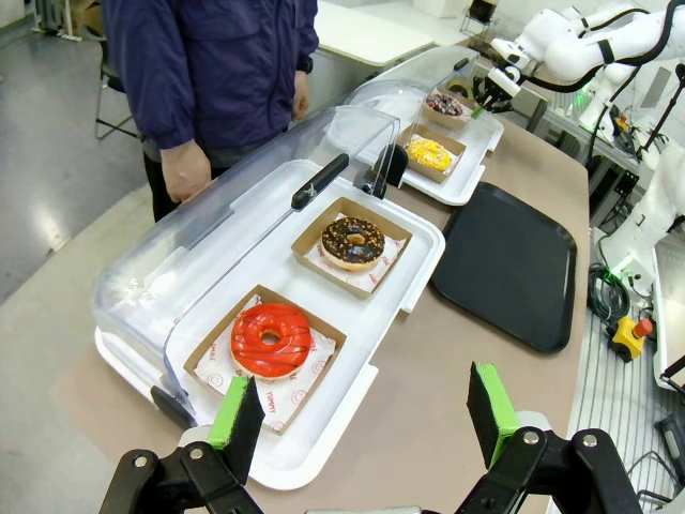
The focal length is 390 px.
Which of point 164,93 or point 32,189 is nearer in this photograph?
point 164,93

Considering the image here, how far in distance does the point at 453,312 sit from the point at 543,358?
16.2cm

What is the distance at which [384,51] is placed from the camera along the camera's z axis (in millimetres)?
1105

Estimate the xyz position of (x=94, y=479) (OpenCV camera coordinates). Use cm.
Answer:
(-81.7, 64.5, 92.4)

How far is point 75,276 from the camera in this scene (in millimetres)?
1353

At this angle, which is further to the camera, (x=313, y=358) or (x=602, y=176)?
(x=602, y=176)

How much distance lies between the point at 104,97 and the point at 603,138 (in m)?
3.214

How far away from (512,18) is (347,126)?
2519 millimetres

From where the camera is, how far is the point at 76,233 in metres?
1.476

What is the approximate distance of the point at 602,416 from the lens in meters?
0.640

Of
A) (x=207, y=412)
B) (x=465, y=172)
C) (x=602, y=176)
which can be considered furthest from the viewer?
(x=602, y=176)

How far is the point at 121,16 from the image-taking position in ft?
1.230

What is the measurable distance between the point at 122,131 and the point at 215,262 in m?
2.194

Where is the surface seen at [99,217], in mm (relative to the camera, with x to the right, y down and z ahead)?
(-1195, -282, 1558)

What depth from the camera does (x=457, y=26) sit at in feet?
6.144

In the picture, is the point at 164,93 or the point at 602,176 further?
the point at 602,176

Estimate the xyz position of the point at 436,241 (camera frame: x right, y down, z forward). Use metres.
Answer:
(0.136, -0.057, 0.601)

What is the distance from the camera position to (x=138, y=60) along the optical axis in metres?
0.428

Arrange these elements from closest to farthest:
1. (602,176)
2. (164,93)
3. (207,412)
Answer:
1. (207,412)
2. (164,93)
3. (602,176)

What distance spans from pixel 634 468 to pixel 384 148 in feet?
2.604

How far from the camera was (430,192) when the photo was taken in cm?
68.0

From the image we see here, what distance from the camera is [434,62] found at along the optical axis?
791mm

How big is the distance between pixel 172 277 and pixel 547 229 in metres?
0.707
